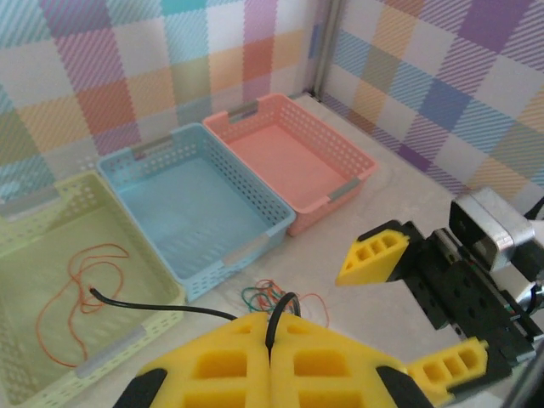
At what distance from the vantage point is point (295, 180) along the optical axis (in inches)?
27.03

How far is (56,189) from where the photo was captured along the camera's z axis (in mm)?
524

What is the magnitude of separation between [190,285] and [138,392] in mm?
411

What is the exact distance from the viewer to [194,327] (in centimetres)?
48.0

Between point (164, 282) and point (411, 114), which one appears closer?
point (164, 282)

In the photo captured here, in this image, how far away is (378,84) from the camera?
0.811m

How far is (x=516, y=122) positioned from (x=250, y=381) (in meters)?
0.755

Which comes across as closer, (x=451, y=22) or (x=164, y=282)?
(x=164, y=282)

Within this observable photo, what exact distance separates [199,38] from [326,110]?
378 mm

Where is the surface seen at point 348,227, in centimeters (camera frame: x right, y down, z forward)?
(15.1, 4.2, 62.4)

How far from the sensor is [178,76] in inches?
25.77

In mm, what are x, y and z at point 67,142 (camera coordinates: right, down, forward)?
(-357, -112, 592)

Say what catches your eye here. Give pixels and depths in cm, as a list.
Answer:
- pink basket (289, 161): 72.2 cm
- tabletop (399, 191): 69.8 cm
- blue basket (196, 212): 61.0 cm
- green basket (52, 204): 53.2 cm

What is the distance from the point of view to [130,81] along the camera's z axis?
1.962ft

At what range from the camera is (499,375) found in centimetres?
19.4

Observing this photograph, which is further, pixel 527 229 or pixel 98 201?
pixel 98 201

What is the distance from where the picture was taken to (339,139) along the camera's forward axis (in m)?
0.671

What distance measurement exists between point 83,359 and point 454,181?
79.6 centimetres
